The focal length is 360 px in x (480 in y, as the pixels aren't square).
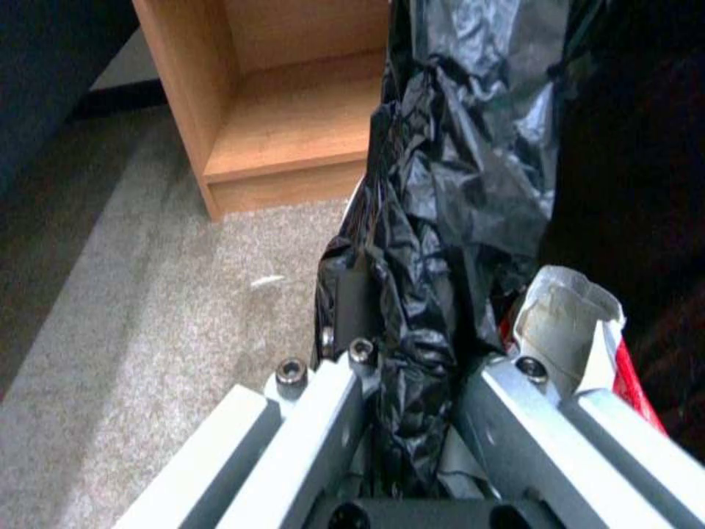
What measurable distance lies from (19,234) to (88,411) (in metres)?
0.414

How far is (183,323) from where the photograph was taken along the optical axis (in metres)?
0.510

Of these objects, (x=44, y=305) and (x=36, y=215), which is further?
(x=36, y=215)

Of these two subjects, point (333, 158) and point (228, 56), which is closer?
point (333, 158)

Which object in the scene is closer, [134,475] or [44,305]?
[134,475]

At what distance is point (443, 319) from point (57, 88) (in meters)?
0.561

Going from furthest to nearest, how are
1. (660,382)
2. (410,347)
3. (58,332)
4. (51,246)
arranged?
(51,246) > (58,332) > (660,382) > (410,347)

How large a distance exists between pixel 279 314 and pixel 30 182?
681mm

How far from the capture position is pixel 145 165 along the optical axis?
2.488 feet

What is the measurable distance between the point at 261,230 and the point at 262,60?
359 millimetres

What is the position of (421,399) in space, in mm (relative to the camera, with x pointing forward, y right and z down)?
(86, 17, 24)

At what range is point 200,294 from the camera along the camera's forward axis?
1.760 ft

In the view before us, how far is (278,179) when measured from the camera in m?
0.606

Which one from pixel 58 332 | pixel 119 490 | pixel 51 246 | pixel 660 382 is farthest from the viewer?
pixel 51 246

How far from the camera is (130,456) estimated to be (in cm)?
40.9

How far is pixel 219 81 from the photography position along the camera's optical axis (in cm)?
66.9

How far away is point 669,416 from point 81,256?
0.767 metres

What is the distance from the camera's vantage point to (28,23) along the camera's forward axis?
407 mm

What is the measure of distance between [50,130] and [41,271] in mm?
274

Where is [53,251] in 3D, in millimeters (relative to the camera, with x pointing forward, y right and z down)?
(633, -530, -18)

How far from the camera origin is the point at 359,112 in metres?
0.657

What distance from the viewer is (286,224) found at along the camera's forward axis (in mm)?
602

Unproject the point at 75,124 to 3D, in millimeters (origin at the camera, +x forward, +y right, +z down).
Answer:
(907, -705, -269)
